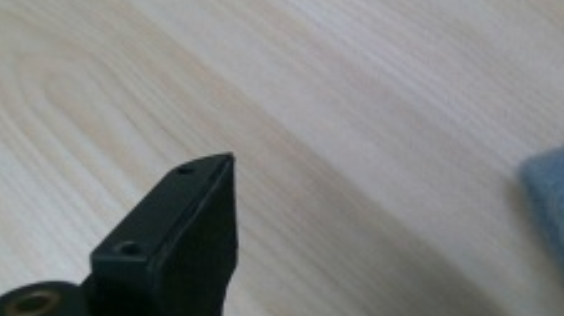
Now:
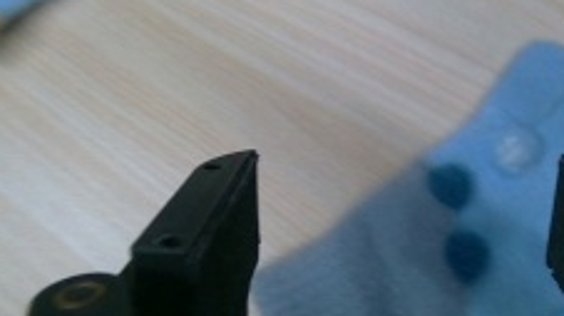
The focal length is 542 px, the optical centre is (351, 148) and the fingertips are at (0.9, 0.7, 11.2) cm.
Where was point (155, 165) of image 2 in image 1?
[390, 53]
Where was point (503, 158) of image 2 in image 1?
out of view
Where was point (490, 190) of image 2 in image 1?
out of view
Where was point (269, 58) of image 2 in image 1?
out of view
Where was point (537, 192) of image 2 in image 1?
out of view
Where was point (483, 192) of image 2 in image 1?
out of view
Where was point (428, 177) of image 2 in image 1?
out of view
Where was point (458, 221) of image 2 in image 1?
out of view
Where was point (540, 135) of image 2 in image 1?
out of view
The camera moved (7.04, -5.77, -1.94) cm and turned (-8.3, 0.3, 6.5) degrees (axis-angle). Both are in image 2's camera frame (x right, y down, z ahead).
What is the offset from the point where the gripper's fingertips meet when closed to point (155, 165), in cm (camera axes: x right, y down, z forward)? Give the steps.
In image 1: (390, 53)
Lens distortion: small
With the camera's turn undone = (390, 53) rotated by (8.3, -0.3, -6.5) degrees = (373, -34)
Shift in x = 373 - 155 = 218 px
Pixels from centre = 373 - 351 = 22 px
Depth = (focal length · move right - pixels from centre · move ahead) / shift = (542 · 7.04 - 22 · (-1.94)) / 218 = (3815.68 - (-42.68)) / 218 = 3858.36 / 218 = 17.7 cm
Right of the camera = (x - centre x) · depth / focal length = (155 - 351) · 17.7 / 542 = -6.4 cm
Down from the camera = (y - centre y) · depth / focal length = (165 - 148) · 17.7 / 542 = 0.6 cm
Offset = (right, down, depth) - fingertips = (-6.4, 0.6, 17.7) - (0.9, 0.7, 11.2) = (-7.3, -0.1, 6.5) cm
Between the fingers? no
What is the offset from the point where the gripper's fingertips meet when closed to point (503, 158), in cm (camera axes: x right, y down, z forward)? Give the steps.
In image 1: out of view, so can't triangulate
Depth ≈ 15.1 cm
Right of the camera = (x - centre x) · depth / focal length = (503 - 351) · 15.1 / 542 = 4.2 cm
Down from the camera = (y - centre y) · depth / focal length = (158 - 148) · 15.1 / 542 = 0.3 cm
Offset = (right, down, depth) - fingertips = (4.2, 0.3, 15.1) - (0.9, 0.7, 11.2) = (3.3, -0.4, 3.9) cm
Between the fingers? no
